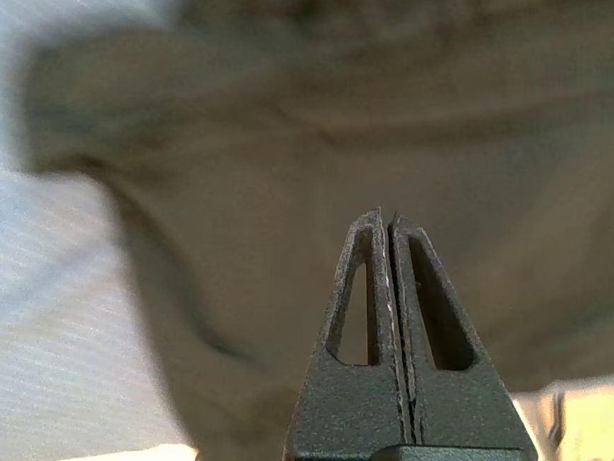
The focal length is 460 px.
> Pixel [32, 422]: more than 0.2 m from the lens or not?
yes
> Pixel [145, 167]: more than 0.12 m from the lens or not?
yes
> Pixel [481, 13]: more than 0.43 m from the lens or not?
no
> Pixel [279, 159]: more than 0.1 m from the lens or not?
yes
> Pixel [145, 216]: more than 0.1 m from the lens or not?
yes
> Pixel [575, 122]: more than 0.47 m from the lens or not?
no
